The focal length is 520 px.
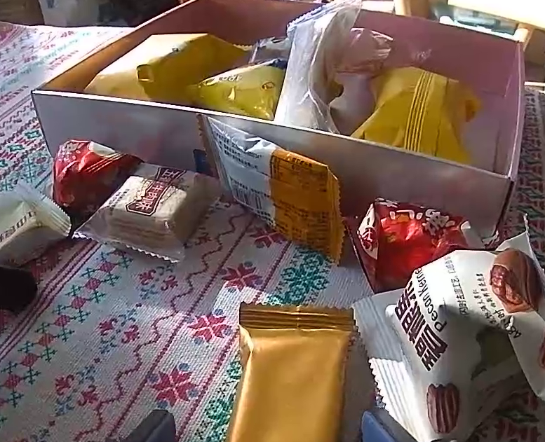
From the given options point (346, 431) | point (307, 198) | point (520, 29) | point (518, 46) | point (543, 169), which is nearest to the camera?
point (346, 431)

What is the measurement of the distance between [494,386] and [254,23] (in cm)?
33.1

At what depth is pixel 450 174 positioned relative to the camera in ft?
0.628

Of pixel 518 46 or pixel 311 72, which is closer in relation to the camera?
pixel 311 72

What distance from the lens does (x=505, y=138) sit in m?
0.253

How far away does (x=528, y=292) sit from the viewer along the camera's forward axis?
5.33 inches

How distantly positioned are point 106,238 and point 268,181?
0.071 m

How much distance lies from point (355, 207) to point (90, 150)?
122 millimetres

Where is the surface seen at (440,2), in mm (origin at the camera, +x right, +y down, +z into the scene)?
(378, -513, 1085)

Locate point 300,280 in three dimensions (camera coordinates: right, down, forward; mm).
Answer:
(11, 23, 206)

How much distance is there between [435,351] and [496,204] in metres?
0.083

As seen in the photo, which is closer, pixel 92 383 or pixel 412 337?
pixel 412 337

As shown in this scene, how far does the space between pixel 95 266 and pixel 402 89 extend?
0.531 feet

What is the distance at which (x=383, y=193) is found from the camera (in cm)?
20.9

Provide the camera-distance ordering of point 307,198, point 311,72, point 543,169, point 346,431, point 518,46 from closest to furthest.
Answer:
point 346,431
point 307,198
point 311,72
point 543,169
point 518,46

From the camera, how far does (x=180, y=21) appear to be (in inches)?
14.83

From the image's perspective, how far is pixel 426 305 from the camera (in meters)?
0.139

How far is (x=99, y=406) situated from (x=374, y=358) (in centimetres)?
9.4

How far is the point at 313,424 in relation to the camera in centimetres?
13.0

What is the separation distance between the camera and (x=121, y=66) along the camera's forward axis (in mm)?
284

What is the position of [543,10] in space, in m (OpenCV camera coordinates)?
(0.551, -0.455, 0.916)

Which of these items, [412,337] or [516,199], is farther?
[516,199]

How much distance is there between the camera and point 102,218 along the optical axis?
210 mm
